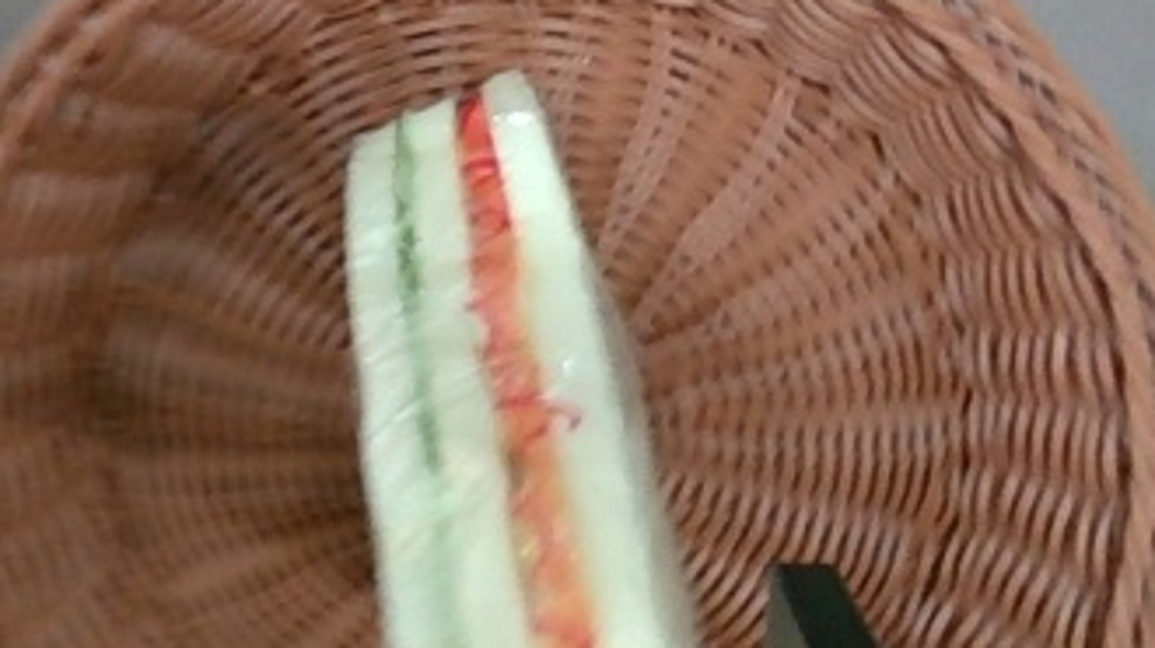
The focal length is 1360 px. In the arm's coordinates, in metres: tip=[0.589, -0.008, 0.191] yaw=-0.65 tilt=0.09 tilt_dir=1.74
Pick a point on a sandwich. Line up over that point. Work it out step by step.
Sandwich: pixel (505, 460)
Spot straight below the gripper: (449, 351)
Gap right in the image ≈ 0.012 m
Gap up in the image ≈ -0.017 m
Image right, in the arm's axes = (cos(yaw), sin(yaw)) = (cos(-0.65), sin(-0.65)) = (0.796, -0.605)
Image up, in the arm's axes = (-sin(yaw), cos(yaw)) = (0.605, 0.796)
Move = gap right * image right + gap up * image up = 0.012 * (0.796, -0.605) + (-0.017) * (0.605, 0.796) = (-0.001, -0.021) m
Goal = tip + move = (0.589, -0.008) + (-0.001, -0.021) = (0.588, -0.029) m
Distance to move = sqrt((-0.001)^2 + (-0.021)^2) = 0.021 m
Lined up already (within 0.02 m)? 0.021 >= 0.02, so no
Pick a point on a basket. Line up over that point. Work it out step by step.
Basket: pixel (929, 197)
Spot straight below the gripper: (449, 351)
Gap right in the image ≈ 0.111 m
Gap up in the image ≈ 0.021 m
Image right, in the arm's axes = (cos(yaw), sin(yaw)) = (cos(-0.65), sin(-0.65)) = (0.796, -0.605)
Image up, in the arm's axes = (-sin(yaw), cos(yaw)) = (0.605, 0.796)
Move = gap right * image right + gap up * image up = 0.111 * (0.796, -0.605) + 0.021 * (0.605, 0.796) = (0.101, -0.050) m
Goal = tip + move = (0.589, -0.008) + (0.101, -0.050) = (0.690, -0.058) m
Distance to move = sqrt(0.101^2 + (-0.050)^2) = 0.113 m
Lined up already (within 0.02 m)? 0.113 >= 0.02, so no
